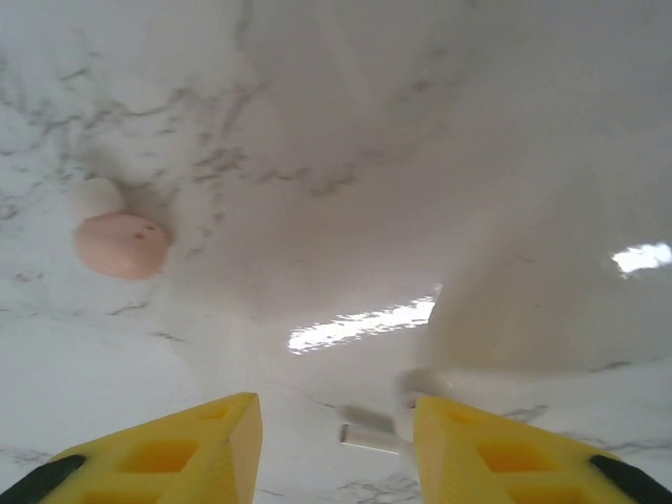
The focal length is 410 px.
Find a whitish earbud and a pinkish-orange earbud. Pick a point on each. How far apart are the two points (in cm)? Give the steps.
Whitish earbud: pixel (380, 440), depth ≈ 11.1 cm
Pinkish-orange earbud: pixel (121, 246), depth ≈ 9.3 cm
Gap across the image ≈ 8.1 cm
Depth gap = 11.1 - 9.3 = 1.8 cm
Distance = √(gap across the image² + depth gap²) = √(8.1² + 1.8²) = 8.3 cm
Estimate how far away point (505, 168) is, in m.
0.075
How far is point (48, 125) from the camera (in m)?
0.098
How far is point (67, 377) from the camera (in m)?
0.146
